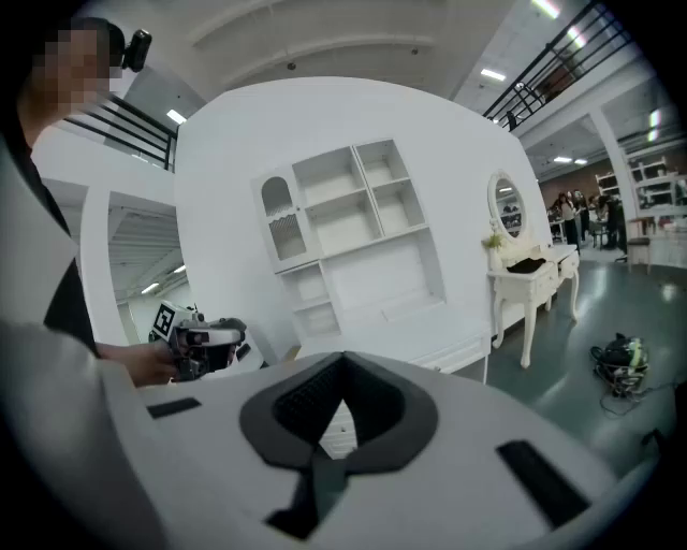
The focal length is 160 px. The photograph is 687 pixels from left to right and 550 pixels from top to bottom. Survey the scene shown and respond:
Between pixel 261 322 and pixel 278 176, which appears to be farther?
pixel 261 322

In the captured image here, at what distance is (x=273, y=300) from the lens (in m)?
1.214

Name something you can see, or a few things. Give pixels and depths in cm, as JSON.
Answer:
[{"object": "desk", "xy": [430, 344], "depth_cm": 63.6}]

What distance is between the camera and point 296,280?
1207 millimetres

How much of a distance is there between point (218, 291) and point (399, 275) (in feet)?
5.033

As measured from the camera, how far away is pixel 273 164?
108.9 cm

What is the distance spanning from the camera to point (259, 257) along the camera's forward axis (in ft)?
3.875

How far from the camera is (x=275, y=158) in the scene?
3.549 ft

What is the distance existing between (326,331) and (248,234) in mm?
963

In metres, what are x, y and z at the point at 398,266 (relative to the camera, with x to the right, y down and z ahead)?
(0.406, -0.048, 1.152)

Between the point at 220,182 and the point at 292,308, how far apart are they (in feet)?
4.236

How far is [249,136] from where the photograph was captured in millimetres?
1060

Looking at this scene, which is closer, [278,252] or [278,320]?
[278,252]

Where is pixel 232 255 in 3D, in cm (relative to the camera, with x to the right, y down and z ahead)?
(-91.8, -15.3, 118.8)

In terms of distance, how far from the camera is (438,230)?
1120 millimetres

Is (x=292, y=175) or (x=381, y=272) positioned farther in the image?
(x=381, y=272)

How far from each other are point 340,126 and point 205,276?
5.709ft

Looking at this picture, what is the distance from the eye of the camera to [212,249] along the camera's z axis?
1.191 metres
